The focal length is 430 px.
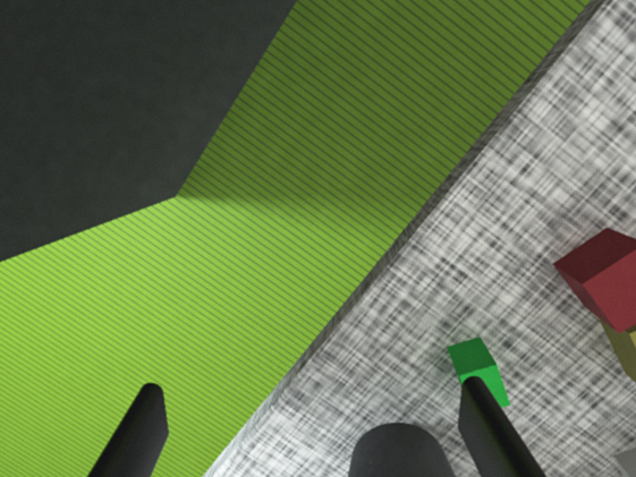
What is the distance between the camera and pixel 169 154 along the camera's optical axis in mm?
780

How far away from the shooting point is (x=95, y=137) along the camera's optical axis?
516 millimetres

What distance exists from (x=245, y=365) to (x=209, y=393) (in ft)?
0.437

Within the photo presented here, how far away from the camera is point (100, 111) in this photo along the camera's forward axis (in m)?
0.489

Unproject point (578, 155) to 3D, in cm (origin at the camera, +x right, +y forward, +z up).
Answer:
(13.4, 22.5, 4.2)

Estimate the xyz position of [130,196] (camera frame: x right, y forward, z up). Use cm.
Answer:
(-32.1, 74.0, 7.1)

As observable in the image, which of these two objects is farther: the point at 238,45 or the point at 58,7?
the point at 238,45

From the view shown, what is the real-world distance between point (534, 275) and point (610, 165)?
2.66 inches

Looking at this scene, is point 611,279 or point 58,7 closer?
point 611,279

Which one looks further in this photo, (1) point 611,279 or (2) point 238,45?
(2) point 238,45

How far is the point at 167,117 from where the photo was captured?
0.666 m

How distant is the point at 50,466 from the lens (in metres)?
1.218

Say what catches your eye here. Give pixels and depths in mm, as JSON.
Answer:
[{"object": "block", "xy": [478, 364], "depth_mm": 228}]

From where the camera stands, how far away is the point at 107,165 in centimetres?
58.8

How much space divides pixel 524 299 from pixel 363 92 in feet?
2.438

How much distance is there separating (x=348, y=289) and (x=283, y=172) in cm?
30.8

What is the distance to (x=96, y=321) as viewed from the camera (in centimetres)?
109.0

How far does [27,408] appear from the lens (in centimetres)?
117.5
